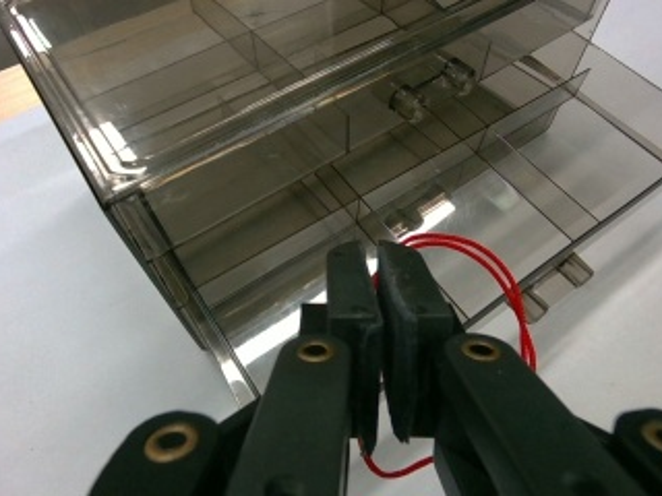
### Estimate depth: the spot at (656, 44).
The depth is 13.2 in.

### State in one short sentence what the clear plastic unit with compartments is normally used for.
It is used to store and organize small items.

### What's the front-to-back distance from the spot at (613, 331) to the spot at pixel (559, 168), relative to the camera?
Looks like 2.0 in.

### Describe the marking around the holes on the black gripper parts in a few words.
Brass-coloured rings

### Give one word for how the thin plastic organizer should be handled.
Gently

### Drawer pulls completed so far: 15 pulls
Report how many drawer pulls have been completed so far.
15 pulls

